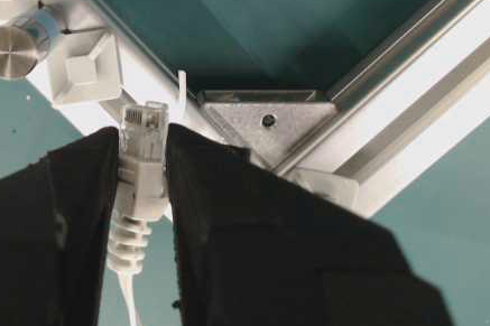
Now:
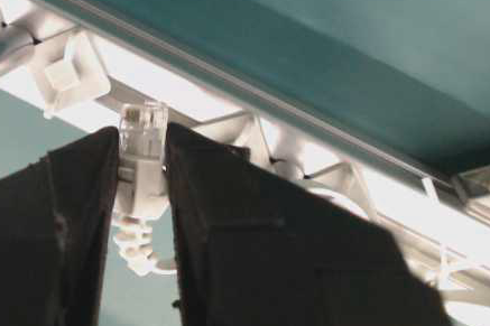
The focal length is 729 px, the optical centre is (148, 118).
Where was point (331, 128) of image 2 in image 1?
[106, 7]
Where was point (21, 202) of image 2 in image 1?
on the gripper
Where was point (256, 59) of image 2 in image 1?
out of view
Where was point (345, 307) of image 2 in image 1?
on the gripper
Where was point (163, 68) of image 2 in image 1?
out of view
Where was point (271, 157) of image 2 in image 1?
[41, 2]
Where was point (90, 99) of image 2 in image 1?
out of view
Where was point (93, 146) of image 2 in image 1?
on the gripper
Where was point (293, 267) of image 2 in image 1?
on the gripper
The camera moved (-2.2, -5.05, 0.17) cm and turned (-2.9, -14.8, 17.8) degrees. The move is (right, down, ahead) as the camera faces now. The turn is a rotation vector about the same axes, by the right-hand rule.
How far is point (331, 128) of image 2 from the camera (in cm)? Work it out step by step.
Match in image 1: (106, 7)
Lens distortion: small
Corrected for the turn = (106, 7) rotated by (2.9, 14.8, -17.8) degrees = (255, -43)
Disparity in y = -43 - 128 = -171 px
Pixels from centre = -43 - 118 = -161 px
Depth = (focal length * move down - pixels from centre * move ahead) / disparity = (729 * (-5.05) - (-161) * 0.17) / (-171) = (-3681.45 - (-27.37)) / (-171) = -3654.08 / (-171) = 21.4 cm
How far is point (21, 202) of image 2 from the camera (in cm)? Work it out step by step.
Match in image 1: it moves with the camera, so can't triangulate
Depth: about 9.6 cm
